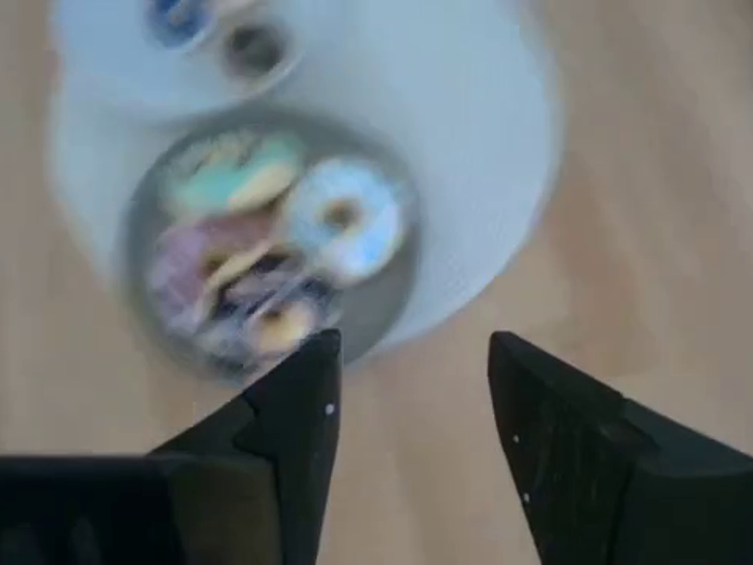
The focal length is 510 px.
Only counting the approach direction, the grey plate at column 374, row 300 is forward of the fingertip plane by 8.3in.
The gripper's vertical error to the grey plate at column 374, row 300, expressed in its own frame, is 2.8in down.
